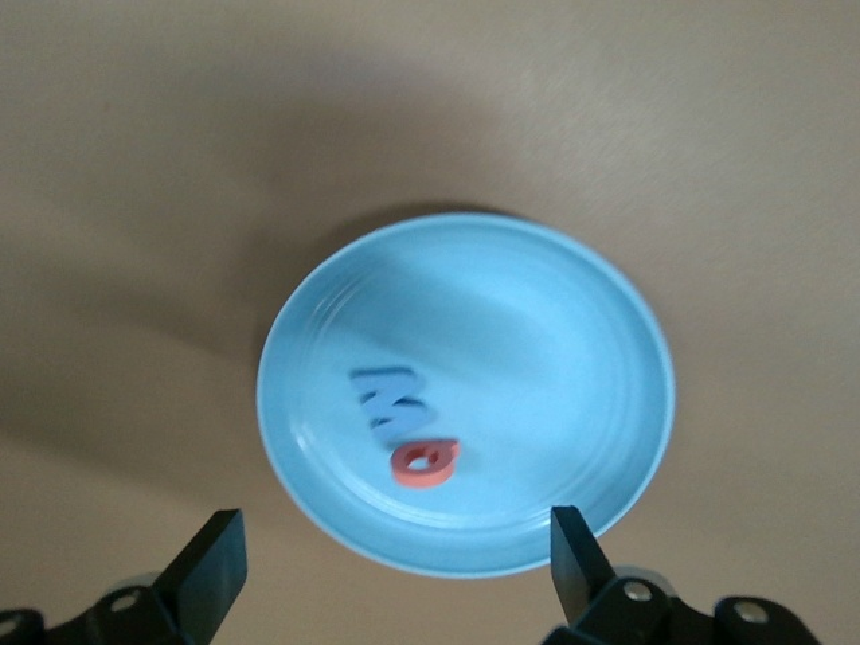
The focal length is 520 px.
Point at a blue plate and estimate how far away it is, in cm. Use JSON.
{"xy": [481, 332], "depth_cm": 25.2}
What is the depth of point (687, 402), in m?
0.26
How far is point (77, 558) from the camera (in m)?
0.32
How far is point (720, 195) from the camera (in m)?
0.23
